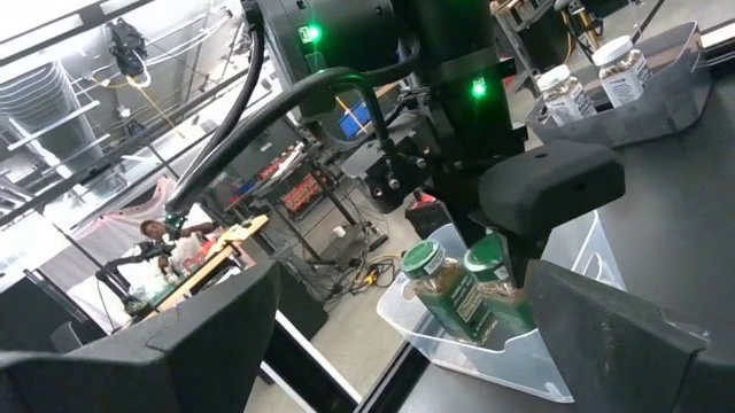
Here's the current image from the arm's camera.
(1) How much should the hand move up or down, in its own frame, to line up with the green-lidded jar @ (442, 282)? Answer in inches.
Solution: You'd move 4.9 inches down.
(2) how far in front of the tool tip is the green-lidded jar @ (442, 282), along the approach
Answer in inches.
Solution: 7.9 inches.
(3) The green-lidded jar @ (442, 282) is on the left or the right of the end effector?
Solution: Right, as far as I can tell.
